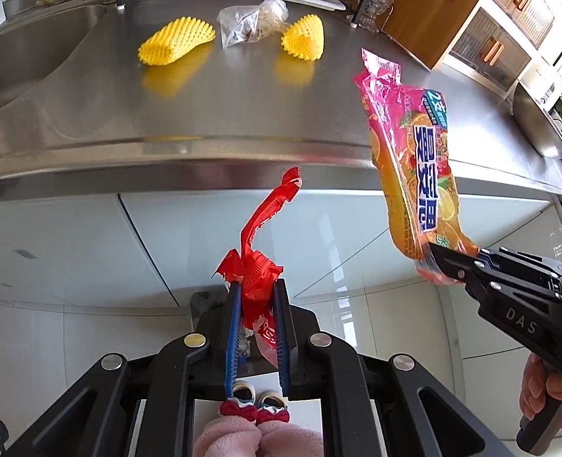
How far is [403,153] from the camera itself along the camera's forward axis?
6.31 inches

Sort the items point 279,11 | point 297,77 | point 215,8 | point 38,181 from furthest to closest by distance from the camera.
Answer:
1. point 215,8
2. point 279,11
3. point 297,77
4. point 38,181

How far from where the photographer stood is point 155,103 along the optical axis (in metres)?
0.182

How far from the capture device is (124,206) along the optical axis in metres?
0.234

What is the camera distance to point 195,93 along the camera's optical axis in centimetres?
19.7

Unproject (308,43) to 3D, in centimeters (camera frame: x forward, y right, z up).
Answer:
(24.2, 3.4, 19.9)

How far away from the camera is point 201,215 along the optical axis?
0.279m

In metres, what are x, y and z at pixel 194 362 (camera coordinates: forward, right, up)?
(0.069, -0.024, -0.039)

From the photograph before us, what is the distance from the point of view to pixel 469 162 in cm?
26.7

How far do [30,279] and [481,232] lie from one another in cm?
116.3

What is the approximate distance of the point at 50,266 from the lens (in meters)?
0.353

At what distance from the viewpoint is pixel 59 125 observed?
0.152 metres

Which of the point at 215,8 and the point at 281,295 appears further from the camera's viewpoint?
the point at 215,8

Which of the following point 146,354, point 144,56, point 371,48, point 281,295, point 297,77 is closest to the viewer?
point 281,295

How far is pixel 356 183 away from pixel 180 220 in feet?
0.610

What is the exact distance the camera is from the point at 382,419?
58 millimetres

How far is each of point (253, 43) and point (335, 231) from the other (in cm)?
27.3

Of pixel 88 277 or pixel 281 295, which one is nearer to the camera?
pixel 281 295

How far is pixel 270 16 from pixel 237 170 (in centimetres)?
24.0

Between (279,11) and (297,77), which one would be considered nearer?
(297,77)

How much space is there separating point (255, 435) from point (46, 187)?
0.740 meters

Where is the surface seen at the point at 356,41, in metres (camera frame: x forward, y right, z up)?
(0.341, 0.126, 0.291)

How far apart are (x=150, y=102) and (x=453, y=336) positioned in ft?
4.631
